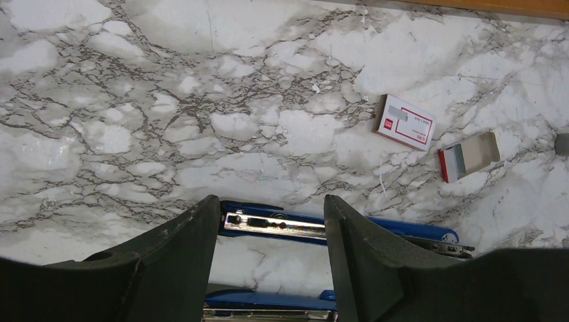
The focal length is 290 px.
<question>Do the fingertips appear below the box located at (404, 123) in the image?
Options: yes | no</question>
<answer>yes</answer>
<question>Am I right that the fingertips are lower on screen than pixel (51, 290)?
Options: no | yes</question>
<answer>no</answer>
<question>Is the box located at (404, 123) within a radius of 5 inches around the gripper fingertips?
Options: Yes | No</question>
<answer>No</answer>
